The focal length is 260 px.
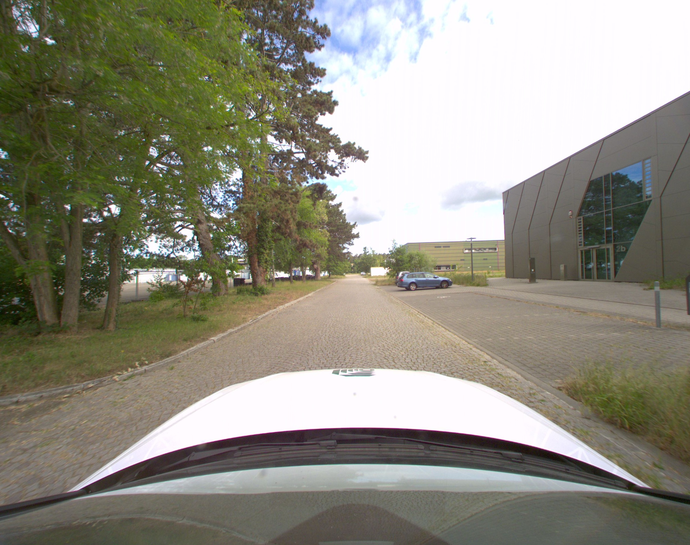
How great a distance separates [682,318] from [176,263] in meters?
24.4

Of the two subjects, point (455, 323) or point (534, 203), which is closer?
point (455, 323)

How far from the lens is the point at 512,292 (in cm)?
1513

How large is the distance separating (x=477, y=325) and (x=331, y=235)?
3376cm

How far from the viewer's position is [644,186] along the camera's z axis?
51.0ft

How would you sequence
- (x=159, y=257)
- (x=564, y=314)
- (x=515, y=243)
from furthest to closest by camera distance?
(x=515, y=243), (x=159, y=257), (x=564, y=314)

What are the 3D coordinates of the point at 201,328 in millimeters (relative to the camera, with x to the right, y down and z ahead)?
(-3873, 1476, 6729)

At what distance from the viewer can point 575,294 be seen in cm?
1249

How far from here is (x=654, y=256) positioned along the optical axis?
594 inches

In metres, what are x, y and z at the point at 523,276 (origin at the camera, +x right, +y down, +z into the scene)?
(18.12, 0.54, 26.89)

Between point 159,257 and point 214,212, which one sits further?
point 159,257

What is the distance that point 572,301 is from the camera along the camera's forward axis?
10554 mm

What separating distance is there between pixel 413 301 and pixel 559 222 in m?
17.4

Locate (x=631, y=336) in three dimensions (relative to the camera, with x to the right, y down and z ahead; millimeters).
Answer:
(6091, 1399, 5595)

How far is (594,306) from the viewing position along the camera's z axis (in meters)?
9.15

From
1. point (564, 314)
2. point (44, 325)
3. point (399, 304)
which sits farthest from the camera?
point (399, 304)

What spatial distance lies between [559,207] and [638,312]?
18125mm

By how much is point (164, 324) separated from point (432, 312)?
8.86m

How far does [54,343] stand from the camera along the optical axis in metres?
5.56

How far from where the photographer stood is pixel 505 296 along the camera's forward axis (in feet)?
44.9

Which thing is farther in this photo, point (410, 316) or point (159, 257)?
point (159, 257)

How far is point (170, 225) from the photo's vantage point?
5.64m

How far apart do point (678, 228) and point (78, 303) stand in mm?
25650
